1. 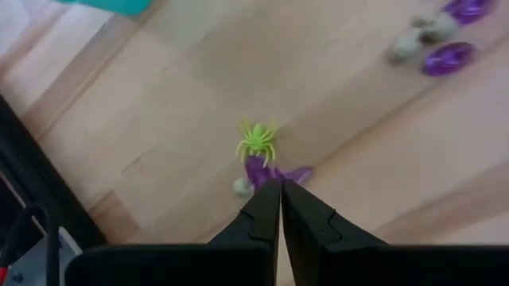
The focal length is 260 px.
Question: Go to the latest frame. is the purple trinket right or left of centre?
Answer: right

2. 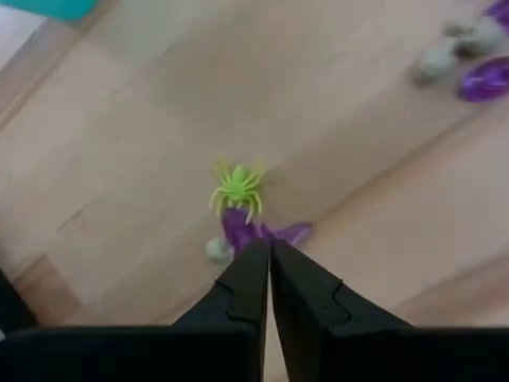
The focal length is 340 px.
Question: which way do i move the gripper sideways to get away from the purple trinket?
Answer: left

